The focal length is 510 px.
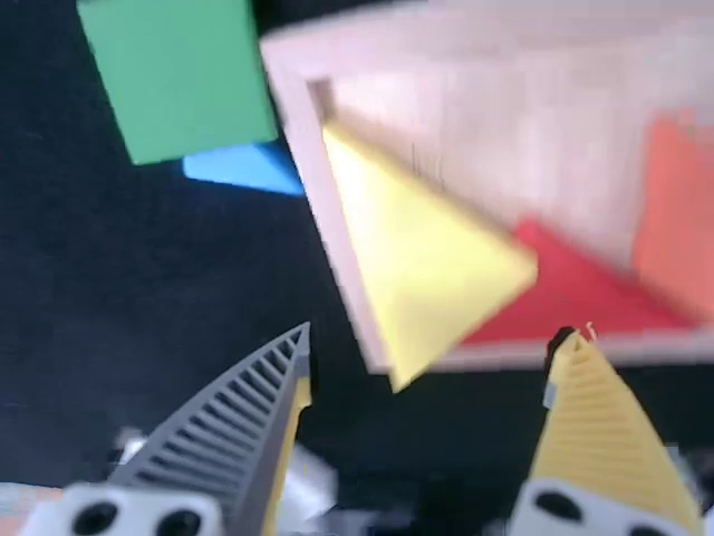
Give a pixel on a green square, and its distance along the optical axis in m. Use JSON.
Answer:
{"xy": [180, 73], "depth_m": 0.120}

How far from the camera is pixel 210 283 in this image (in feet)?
0.578

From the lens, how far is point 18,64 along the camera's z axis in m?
0.133

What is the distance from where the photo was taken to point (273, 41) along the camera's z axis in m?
0.117

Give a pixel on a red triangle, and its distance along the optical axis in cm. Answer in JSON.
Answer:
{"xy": [569, 295], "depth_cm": 15.2}

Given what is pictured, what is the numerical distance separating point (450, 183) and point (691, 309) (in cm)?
8.4

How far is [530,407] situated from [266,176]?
136 millimetres

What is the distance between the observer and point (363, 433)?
0.742 ft

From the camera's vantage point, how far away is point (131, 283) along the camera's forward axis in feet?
0.598

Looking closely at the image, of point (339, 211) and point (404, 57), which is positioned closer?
point (404, 57)

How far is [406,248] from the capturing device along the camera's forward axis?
14.5 cm

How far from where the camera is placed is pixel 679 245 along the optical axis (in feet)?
0.447

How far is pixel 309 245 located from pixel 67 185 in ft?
0.251

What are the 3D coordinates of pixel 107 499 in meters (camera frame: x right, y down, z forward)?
(-0.033, 0.033, 0.071)

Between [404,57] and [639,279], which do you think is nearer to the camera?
[404,57]

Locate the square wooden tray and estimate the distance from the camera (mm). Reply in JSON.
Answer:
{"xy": [502, 67], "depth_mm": 115}

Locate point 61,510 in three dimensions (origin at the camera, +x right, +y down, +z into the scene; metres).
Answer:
(-0.038, 0.034, 0.069)

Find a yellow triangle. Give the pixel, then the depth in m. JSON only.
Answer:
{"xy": [424, 257], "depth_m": 0.146}

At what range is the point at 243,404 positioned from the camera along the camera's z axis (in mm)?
95

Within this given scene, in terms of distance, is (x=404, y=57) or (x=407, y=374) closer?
(x=404, y=57)

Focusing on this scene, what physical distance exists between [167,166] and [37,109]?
3.8cm
